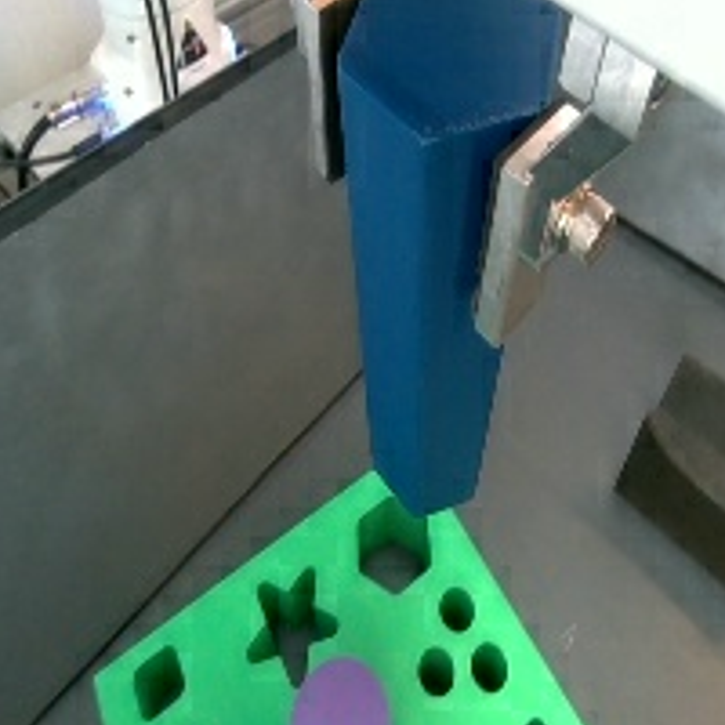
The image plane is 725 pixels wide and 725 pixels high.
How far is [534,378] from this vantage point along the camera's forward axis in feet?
1.651

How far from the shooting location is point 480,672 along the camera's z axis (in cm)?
36.6

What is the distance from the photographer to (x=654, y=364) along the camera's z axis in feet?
1.662

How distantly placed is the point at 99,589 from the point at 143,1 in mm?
398

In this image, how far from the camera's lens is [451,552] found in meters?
0.375

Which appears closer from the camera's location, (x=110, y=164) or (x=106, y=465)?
(x=106, y=465)

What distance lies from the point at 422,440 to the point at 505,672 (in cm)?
21.0

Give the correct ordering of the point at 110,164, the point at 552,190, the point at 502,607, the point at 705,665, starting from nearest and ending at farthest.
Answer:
the point at 552,190
the point at 502,607
the point at 705,665
the point at 110,164

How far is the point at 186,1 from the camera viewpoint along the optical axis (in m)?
0.556

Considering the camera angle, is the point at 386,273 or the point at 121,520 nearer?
the point at 386,273

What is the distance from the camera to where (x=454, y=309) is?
15.4 cm

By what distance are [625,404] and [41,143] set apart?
2.086 feet

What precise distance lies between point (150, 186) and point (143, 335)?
82mm

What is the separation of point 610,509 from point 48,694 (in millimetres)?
413

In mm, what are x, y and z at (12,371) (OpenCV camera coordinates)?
(-226, 4, 373)

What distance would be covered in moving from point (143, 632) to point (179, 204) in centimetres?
23.3

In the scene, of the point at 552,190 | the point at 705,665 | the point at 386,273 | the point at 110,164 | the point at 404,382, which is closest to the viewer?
the point at 552,190

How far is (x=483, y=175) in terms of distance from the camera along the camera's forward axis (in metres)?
0.126

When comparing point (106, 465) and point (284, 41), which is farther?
point (284, 41)

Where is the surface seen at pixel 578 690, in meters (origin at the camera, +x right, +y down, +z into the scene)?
(0.145, 0.165, 0.377)

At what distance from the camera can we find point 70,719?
1.264 feet

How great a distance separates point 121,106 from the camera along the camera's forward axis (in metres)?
0.595

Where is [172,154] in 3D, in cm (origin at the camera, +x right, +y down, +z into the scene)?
(-14.2, -11.7, 42.4)
